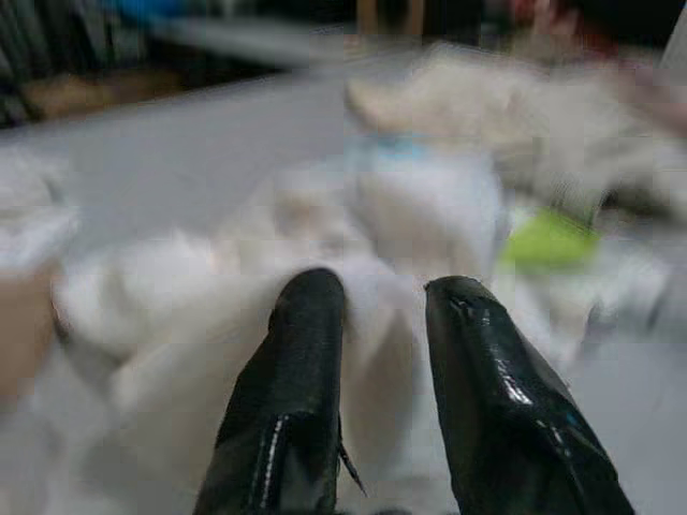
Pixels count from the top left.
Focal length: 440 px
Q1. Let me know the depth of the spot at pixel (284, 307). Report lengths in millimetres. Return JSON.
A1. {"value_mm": 80}

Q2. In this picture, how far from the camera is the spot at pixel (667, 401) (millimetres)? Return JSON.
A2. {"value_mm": 216}

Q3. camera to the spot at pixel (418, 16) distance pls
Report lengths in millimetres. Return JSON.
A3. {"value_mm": 1008}

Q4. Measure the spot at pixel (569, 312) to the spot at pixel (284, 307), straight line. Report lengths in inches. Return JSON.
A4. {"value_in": 8.8}

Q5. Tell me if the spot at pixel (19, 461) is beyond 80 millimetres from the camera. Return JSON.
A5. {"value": true}

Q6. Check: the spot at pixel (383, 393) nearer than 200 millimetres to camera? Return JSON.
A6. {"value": true}

